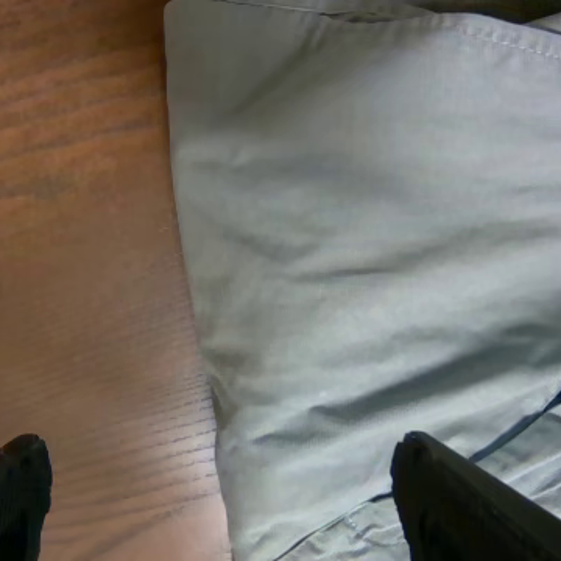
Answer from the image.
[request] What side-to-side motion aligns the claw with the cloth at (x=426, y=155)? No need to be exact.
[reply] right: 9 centimetres
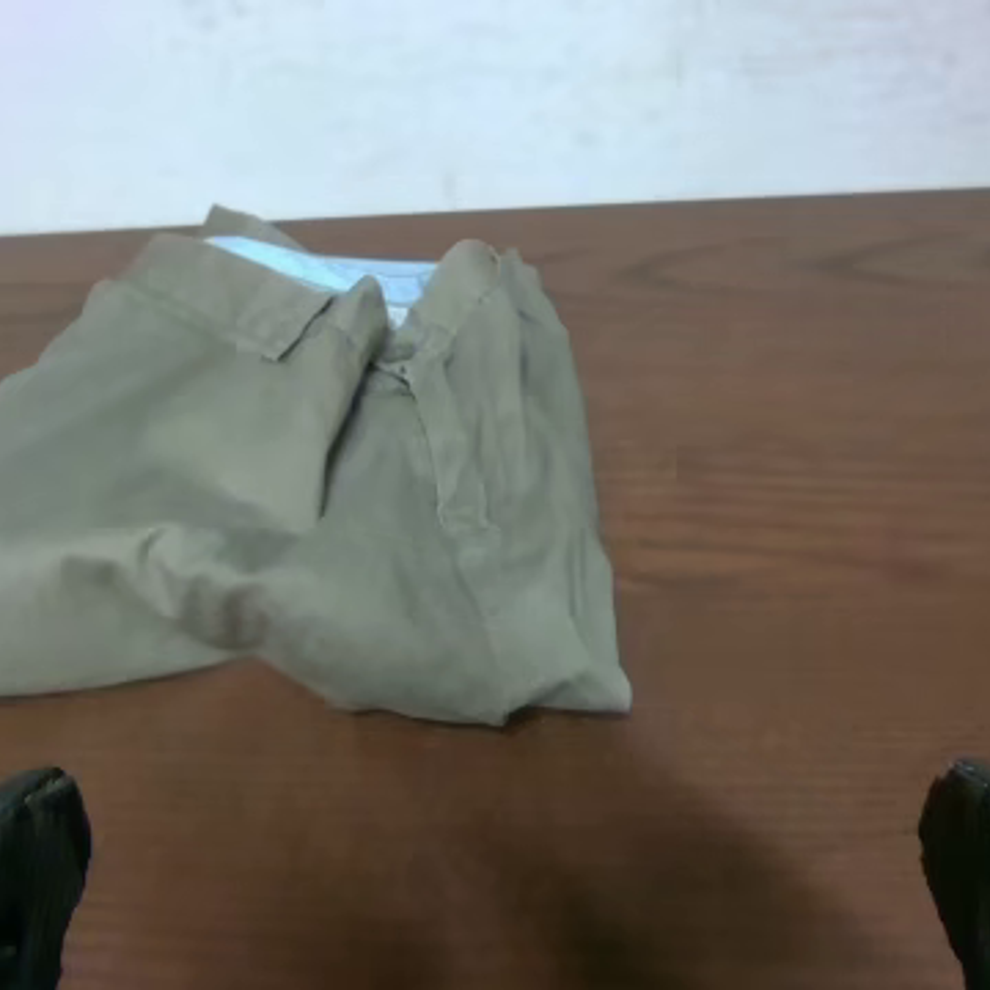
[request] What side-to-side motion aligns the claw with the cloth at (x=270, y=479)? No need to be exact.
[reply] left: 9 centimetres
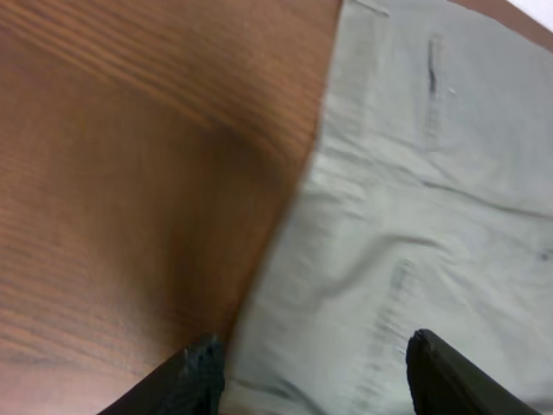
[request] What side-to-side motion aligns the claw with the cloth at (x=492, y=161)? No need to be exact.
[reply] right: 19 centimetres
